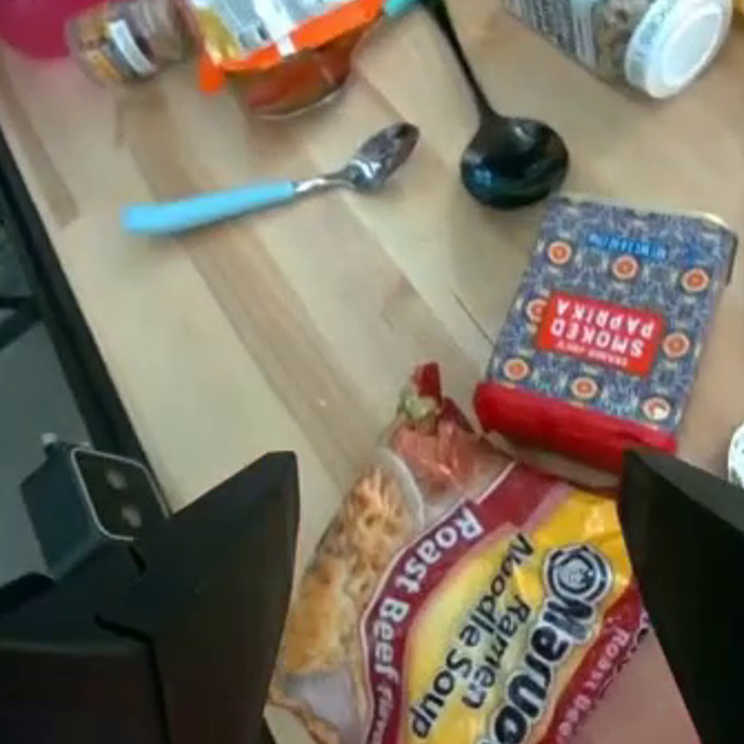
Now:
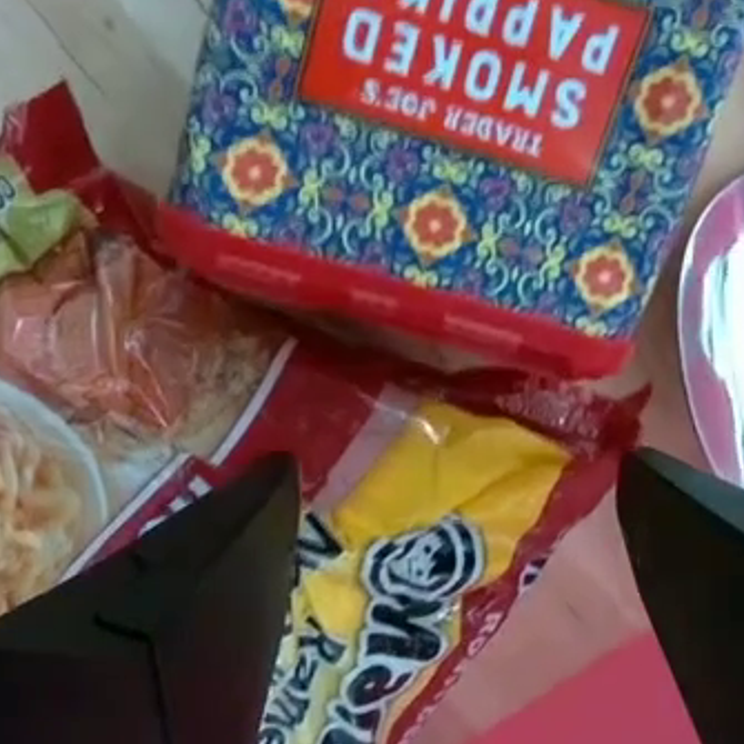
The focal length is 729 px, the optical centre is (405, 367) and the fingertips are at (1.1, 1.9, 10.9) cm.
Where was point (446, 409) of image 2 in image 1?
[584, 494]
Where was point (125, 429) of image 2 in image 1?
[439, 488]
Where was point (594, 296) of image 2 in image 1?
[652, 415]
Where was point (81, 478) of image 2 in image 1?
[415, 511]
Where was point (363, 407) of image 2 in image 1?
[546, 489]
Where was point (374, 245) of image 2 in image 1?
[559, 393]
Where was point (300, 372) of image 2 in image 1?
[518, 472]
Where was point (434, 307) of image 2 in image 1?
[583, 414]
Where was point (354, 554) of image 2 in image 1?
[539, 555]
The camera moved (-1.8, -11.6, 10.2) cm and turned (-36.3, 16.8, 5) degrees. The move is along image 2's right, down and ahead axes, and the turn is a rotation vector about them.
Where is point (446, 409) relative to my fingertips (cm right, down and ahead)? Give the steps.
Same point in image 1: (584, 494)
Lens distortion: small
With the camera's turn undone = (584, 494) rotated by (36.3, -16.8, -5) degrees = (355, -3)
Disparity in y = -3 - 409 = -412 px
Pixels from centre = -3 - 367 = -370 px
Depth = (focal length * move down - pixels from centre * move ahead) / disparity = (729 * (-11.6) - (-370) * 10.2) / (-412) = (-8456.4 - (-3774)) / (-412) = -4682.4 / (-412) = 11.4 cm
Right of the camera = (x - centre x) * depth / focal length = (446 - 405) * 11.4 / 729 = 0.6 cm
Down from the camera = (y - centre y) * depth / focal length = (409 - 367) * 11.4 / 729 = 0.7 cm
Offset = (right, down, depth) - fingertips = (0.6, 0.7, 11.4) - (1.1, 1.9, 10.9) = (-0.5, -1.2, 0.5) cm
Would closing now pinch that exact spot? maybe
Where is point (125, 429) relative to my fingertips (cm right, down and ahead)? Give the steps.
Same point in image 1: (439, 488)
Lens distortion: small
With the camera's turn undone = (439, 488) rotated by (36.3, -16.8, -5) degrees = (194, -3)
Disparity in y = -3 - 429 = -432 px
Pixels from centre = -3 - 367 = -370 px
Depth = (focal length * move down - pixels from centre * move ahead) / disparity = (729 * (-11.6) - (-370) * 10.2) / (-432) = (-8456.4 - (-3774)) / (-432) = -4682.4 / (-432) = 10.8 cm
Right of the camera = (x - centre x) * depth / focal length = (125 - 405) * 10.8 / 729 = -4.1 cm
Down from the camera = (y - centre y) * depth / focal length = (429 - 367) * 10.8 / 729 = 0.9 cm
Offset = (right, down, depth) - fingertips = (-4.1, 0.9, 10.8) - (1.1, 1.9, 10.9) = (-5.2, -1.0, -0.1) cm
Would closing now pinch that exact spot? no
